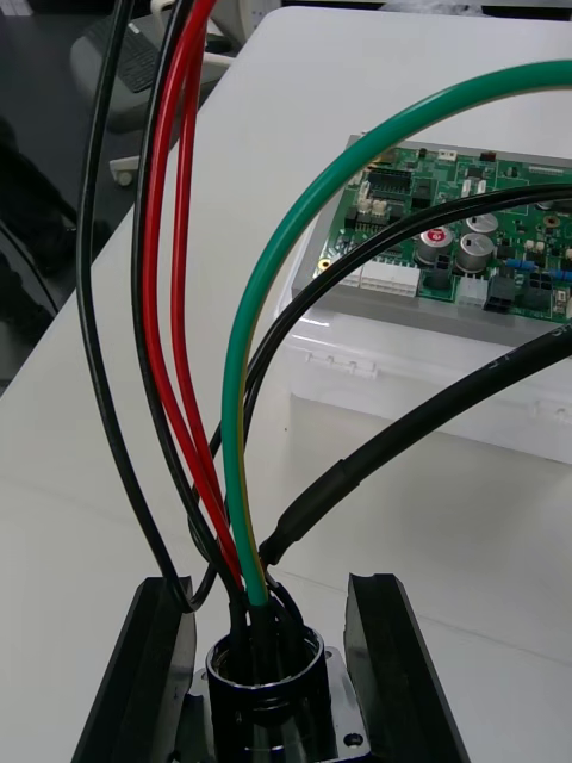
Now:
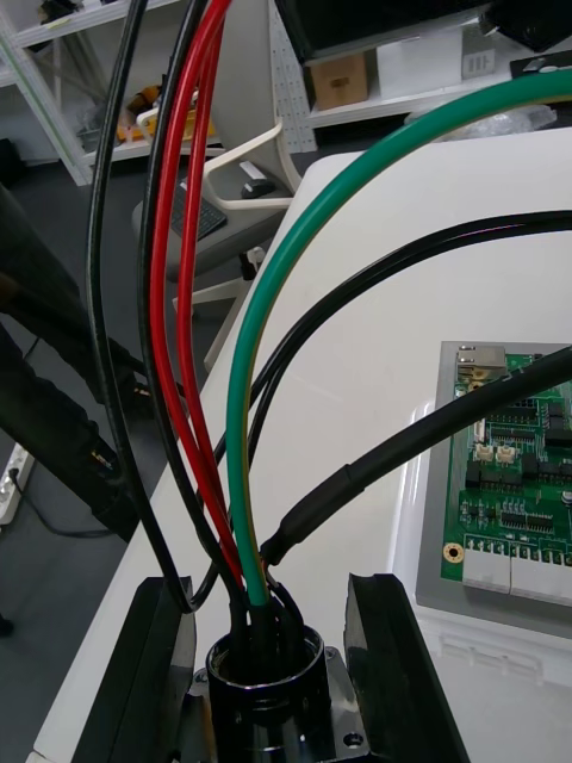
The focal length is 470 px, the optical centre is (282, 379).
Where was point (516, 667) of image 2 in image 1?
[360, 371]
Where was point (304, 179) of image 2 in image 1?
[260, 24]
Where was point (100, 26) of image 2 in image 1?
out of view
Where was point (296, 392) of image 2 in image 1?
[223, 211]
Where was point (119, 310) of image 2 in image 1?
[46, 165]
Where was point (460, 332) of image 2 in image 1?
hidden
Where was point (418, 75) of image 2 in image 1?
out of view
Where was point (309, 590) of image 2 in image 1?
[212, 359]
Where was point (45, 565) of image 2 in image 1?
out of view
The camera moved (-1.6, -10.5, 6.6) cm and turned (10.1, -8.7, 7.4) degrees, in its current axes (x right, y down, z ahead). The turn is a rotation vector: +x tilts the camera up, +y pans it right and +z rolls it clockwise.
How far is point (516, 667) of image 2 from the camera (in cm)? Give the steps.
Match in image 1: (360, 371)
Lens distortion: small
Corrected for the turn = (360, 371) rotated by (-10.1, 8.7, -7.4) degrees = (441, 440)
Shift in y = 440 - 667 = -227 px
Pixels from centre = 440 - 379 = 61 px
Depth = (focal length * move down - pixels from centre * move ahead) / shift = (470 * (-10.5) - 61 * 6.6) / (-227) = (-4935 - 402.6) / (-227) = -5337.6 / (-227) = 23.5 cm
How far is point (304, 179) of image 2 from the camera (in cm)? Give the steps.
Match in image 1: (260, 24)
Lens distortion: too large to triangulate
Estimated depth: about 82.0 cm
